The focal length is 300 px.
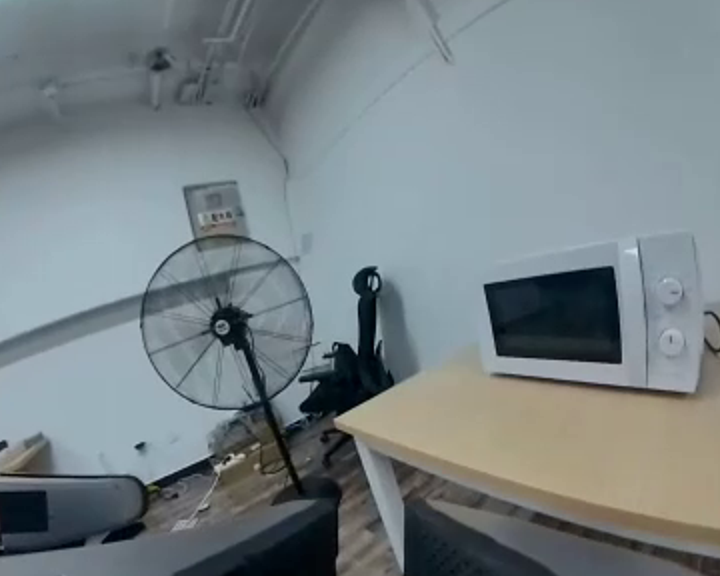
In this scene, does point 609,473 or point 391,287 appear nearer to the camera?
point 609,473

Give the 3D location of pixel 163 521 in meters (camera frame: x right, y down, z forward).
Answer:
(-1.166, 1.269, 1.217)

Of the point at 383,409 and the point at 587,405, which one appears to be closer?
the point at 587,405

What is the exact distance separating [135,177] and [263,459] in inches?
80.98

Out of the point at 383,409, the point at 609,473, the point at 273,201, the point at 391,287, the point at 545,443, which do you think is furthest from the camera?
the point at 273,201

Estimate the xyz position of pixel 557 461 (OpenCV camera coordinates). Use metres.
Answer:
(0.218, 0.181, 0.255)

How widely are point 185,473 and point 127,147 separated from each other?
232.2 cm

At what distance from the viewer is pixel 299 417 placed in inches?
79.94

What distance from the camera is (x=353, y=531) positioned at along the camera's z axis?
0.88 meters

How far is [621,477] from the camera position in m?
0.19

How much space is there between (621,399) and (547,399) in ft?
0.36

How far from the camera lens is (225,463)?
1.54 metres

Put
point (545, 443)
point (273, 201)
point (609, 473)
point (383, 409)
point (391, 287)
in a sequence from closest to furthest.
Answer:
point (609, 473) → point (545, 443) → point (383, 409) → point (391, 287) → point (273, 201)

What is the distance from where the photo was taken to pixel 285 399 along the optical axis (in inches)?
78.26

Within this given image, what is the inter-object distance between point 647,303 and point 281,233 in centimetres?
216.5

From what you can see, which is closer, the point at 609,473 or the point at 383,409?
the point at 609,473

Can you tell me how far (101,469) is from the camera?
1443 millimetres

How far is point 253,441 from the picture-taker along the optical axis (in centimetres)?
170.1

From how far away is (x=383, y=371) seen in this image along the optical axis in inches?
58.97

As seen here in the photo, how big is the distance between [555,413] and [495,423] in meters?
0.09

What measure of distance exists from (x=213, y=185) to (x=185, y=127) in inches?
20.36

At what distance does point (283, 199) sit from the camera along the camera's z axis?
2247 millimetres

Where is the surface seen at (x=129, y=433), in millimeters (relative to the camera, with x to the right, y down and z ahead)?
(-1582, 899, 1587)
